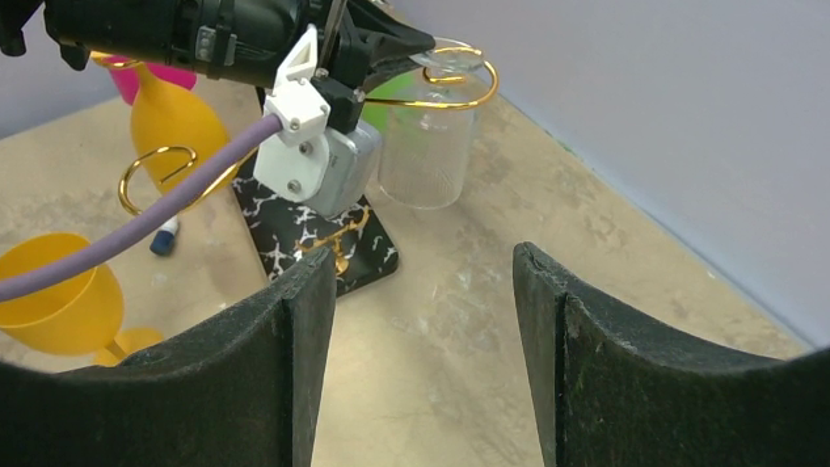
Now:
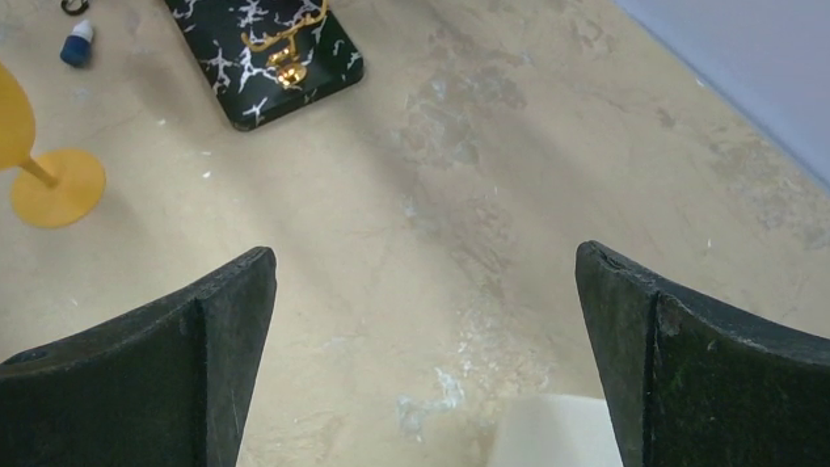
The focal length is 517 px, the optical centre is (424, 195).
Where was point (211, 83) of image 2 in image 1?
[267, 272]
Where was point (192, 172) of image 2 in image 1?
hidden
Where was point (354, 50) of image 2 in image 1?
[391, 245]
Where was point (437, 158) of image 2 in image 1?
[460, 345]
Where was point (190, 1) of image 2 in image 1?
[258, 202]
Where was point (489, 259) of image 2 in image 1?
[508, 450]
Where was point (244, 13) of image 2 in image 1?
[300, 212]
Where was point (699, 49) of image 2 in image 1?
[707, 242]
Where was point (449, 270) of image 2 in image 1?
[468, 460]
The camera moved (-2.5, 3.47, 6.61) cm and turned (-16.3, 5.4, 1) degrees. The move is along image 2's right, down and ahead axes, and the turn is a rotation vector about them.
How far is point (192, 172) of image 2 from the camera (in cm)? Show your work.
Match in image 1: hidden, so can't triangulate
Depth ≈ 45.9 cm
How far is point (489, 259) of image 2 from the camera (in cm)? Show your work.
Match in image 1: (508, 450)
Lens distortion: small
With the camera's turn undone = (508, 450) rotated by (16.3, -5.4, -1) degrees = (456, 283)
Shift in x = 456 − 489 = -33 px
Pixels from centre = 456 − 424 = 32 px
Depth = (focal length × move right − pixels from centre × move ahead) / shift = (517 × (-2.5) − 32 × 6.61) / (-33) = (-1292.5 − 211.52) / (-33) = -1504.02 / (-33) = 45.6 cm
